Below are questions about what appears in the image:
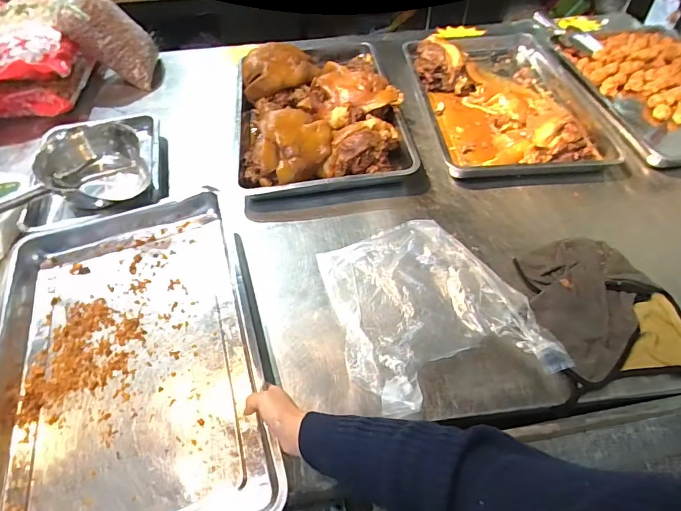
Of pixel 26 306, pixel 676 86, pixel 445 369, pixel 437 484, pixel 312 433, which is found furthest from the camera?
pixel 676 86

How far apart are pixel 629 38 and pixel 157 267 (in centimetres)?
142.1

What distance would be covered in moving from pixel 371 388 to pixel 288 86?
80.6cm

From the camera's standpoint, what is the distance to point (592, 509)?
0.21m

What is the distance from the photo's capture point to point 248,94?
3.477 ft

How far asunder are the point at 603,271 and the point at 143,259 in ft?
2.75

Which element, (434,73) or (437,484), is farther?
(434,73)

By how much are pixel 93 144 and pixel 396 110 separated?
68.7 centimetres

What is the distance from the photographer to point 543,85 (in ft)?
3.67

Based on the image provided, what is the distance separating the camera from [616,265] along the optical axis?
0.74 metres

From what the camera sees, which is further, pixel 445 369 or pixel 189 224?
pixel 189 224

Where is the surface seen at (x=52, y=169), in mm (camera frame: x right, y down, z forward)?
(-610, -183, 858)

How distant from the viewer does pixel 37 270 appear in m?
0.76

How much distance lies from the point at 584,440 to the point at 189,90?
1666mm

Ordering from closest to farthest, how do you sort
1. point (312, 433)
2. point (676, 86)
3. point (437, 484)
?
point (437, 484)
point (312, 433)
point (676, 86)

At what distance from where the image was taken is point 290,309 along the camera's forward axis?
0.71 meters

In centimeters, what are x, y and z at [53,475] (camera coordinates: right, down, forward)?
(-38.9, 29.7, 54.8)

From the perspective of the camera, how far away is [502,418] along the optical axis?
62.9cm

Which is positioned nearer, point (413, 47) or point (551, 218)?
point (551, 218)

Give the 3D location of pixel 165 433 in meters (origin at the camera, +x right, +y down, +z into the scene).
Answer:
(-0.247, 0.250, 0.572)

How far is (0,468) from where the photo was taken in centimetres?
54.9

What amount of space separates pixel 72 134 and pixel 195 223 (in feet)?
1.07

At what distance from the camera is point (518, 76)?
3.773ft
